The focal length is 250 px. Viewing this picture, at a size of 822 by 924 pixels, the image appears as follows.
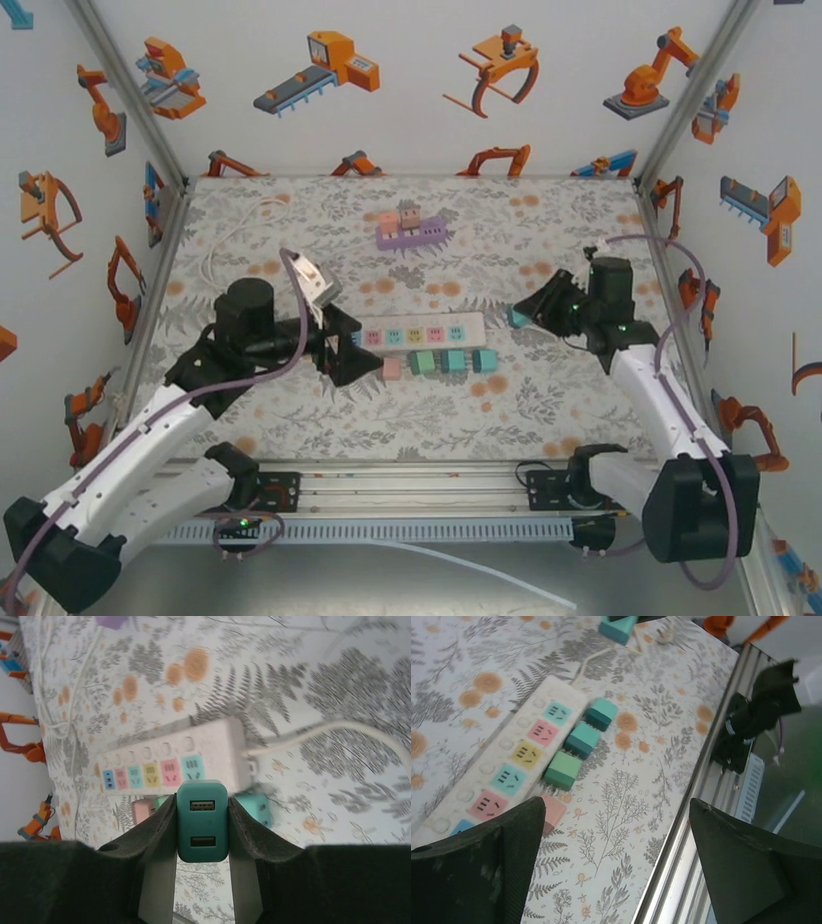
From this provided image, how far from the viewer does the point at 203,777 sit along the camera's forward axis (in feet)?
0.947

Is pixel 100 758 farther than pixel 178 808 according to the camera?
Yes

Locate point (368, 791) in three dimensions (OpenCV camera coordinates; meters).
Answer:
(0.135, 0.019, 0.209)

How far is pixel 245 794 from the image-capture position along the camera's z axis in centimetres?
27.9

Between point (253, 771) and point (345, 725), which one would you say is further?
point (253, 771)

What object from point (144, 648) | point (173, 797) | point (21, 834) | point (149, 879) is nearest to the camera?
point (149, 879)

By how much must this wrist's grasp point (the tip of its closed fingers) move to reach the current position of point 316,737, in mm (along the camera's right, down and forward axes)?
(102, -47, 81)

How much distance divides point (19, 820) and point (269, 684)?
2.729ft

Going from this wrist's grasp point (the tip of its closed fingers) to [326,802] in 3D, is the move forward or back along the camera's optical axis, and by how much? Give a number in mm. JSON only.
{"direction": "forward", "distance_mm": 83}

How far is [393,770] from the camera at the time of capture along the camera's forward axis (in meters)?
0.195

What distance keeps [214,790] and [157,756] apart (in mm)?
227

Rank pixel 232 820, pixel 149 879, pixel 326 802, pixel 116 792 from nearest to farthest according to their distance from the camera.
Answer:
pixel 149 879
pixel 232 820
pixel 326 802
pixel 116 792

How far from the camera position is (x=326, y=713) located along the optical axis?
8.69 inches

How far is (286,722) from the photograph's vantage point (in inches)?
9.68

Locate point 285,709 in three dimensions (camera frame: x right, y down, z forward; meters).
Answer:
(0.076, -0.058, 0.245)

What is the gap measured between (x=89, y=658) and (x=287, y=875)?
54.6 cm

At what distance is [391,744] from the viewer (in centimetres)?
19.3

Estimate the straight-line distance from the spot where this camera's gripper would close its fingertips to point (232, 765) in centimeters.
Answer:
11.6

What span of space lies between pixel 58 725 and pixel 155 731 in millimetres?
369

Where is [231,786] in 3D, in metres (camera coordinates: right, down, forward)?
(0.026, 0.018, 0.264)

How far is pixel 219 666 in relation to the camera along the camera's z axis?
11.33 inches

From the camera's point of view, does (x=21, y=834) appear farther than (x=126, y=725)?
Yes

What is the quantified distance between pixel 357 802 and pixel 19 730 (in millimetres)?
894

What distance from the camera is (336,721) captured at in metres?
0.216

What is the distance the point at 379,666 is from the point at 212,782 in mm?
167

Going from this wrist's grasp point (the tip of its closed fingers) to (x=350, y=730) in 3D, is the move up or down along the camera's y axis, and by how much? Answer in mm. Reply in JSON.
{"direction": "up", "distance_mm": 51}

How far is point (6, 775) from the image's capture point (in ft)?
2.390
